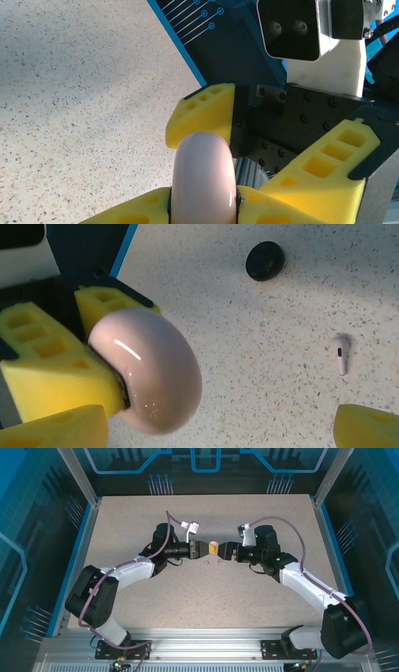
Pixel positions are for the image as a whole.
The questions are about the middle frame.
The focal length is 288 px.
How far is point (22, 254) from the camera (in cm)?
13.8
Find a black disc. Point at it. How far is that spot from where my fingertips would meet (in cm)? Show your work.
Where the fingertips would meet: pixel (219, 419), depth ~ 9.3 cm
Black disc: pixel (265, 260), depth ~ 33.1 cm
Ahead = object depth - fingertip depth = 33.1 - 9.3 = 23.8 cm
Right of the fingertips ~ 5.6 cm
Down from the fingertips ~ -9.5 cm
Distance = sqrt(ahead**2 + right**2 + down**2) = sqrt(23.8**2 + 5.6**2 + (-9.5)**2) = 26.2 cm
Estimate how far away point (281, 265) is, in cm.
33.0
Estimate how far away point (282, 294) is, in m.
0.32
